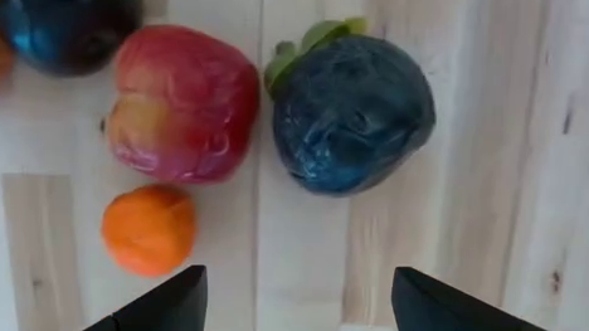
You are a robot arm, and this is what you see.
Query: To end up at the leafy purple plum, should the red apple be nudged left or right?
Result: right
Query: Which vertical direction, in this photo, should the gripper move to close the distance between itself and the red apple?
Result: up
